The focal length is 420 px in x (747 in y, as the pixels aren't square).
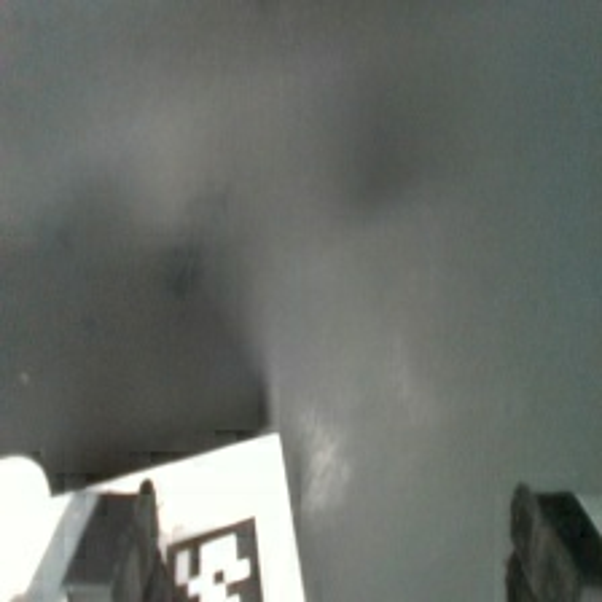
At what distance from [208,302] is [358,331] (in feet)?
0.14

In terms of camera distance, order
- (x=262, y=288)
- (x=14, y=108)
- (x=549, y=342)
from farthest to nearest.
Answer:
(x=549, y=342)
(x=262, y=288)
(x=14, y=108)

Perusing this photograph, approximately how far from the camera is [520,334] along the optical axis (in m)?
0.13

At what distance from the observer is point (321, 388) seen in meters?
0.12

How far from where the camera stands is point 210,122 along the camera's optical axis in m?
0.10

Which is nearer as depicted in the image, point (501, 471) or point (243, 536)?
point (243, 536)

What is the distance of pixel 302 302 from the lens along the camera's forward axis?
114 mm

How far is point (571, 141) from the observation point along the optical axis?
0.12 m

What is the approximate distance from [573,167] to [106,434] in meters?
0.14

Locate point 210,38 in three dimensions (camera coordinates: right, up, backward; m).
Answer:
(-0.021, 0.032, -0.095)

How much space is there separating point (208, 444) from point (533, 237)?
99 millimetres

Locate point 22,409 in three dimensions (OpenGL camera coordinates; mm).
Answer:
(-69, -16, -104)

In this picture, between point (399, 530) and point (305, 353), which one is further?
point (399, 530)

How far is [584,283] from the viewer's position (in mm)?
133

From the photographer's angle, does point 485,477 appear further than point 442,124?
Yes

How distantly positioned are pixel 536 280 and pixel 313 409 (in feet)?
0.23

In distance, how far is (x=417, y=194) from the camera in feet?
0.37

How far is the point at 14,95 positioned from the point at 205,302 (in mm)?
47

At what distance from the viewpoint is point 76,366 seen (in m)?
0.10

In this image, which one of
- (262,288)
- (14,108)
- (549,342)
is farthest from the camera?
(549,342)

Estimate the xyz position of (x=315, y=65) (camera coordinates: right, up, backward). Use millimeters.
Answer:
(2, 31, -101)

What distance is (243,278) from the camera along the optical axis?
0.357ft

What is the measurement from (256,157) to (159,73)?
0.078 feet
